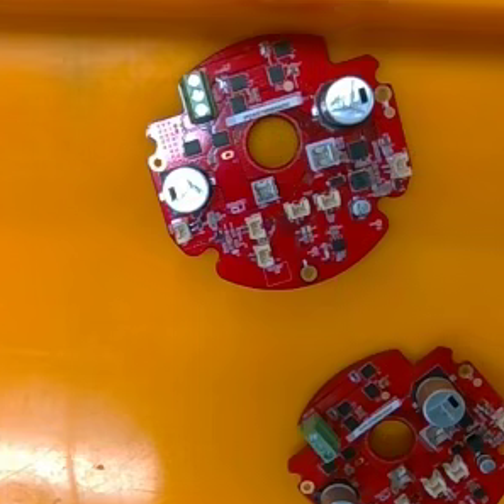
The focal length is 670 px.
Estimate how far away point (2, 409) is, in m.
0.29
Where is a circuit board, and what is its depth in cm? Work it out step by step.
Position in the image: (350, 138)
Edge pixels: (249, 41), (310, 284)
Span in the image = √((310 − 249)² + (284 − 41)²) = 251 px
True span ≈ 9.0 cm
Distance = focal length × true span / span in the image = 670 × 9.0 / 251 = 24.0 cm
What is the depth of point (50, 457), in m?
0.30
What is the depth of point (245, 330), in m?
0.28
